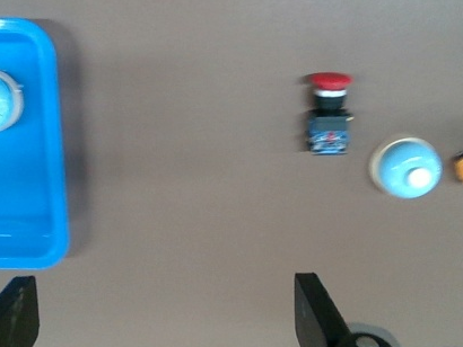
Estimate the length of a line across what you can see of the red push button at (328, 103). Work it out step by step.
Real size ≈ 8.1 cm
Opposite edges: (328, 72), (330, 154)
Apparent size = √((330 - 328)² + (154 - 72)²) = 82 px
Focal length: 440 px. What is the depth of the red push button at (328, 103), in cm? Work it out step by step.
Distance from the camera = focal length · real size / apparent size = 440 · 8.1 / 82 = 43.5 cm
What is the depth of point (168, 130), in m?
0.457
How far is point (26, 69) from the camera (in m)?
0.443
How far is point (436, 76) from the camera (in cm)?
43.8
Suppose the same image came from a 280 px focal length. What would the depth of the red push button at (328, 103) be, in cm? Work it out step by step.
Distance from the camera = focal length · real size / apparent size = 280 · 8.1 / 82 = 27.7 cm
